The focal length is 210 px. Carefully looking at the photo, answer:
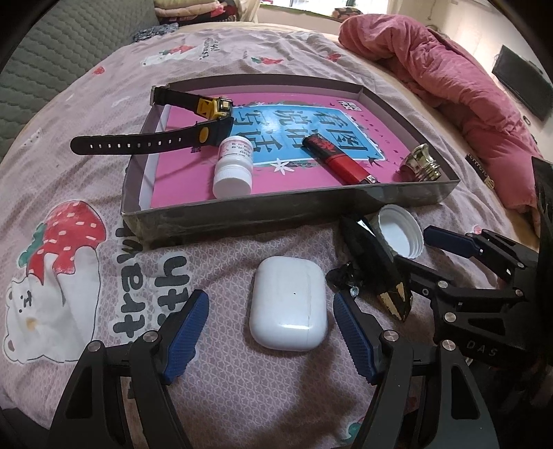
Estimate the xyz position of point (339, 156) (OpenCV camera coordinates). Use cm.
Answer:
(5.7, -6.9, 16.7)

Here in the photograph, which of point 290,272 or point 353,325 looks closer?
point 353,325

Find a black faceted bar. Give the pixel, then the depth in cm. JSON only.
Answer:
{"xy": [377, 266], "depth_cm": 12.6}

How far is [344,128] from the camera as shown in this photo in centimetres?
21.9

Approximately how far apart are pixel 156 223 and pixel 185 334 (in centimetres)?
6.3

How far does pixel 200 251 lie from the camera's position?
0.413 ft

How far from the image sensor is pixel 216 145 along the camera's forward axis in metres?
0.16

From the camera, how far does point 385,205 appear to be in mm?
156

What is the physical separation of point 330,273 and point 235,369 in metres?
0.08

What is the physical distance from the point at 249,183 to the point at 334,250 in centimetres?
7.3

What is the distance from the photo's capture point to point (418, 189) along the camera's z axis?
14.7 cm

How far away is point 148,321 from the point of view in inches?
4.00

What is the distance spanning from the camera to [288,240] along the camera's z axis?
140 mm

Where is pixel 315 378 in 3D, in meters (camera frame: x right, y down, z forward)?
(0.025, 0.083, 0.104)

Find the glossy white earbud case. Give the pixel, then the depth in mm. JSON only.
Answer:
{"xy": [289, 307], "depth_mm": 109}

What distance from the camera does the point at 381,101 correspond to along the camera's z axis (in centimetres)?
24.4

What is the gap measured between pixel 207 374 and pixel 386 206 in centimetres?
17.4

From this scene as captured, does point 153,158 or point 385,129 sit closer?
point 153,158

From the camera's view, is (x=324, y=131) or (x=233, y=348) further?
(x=324, y=131)
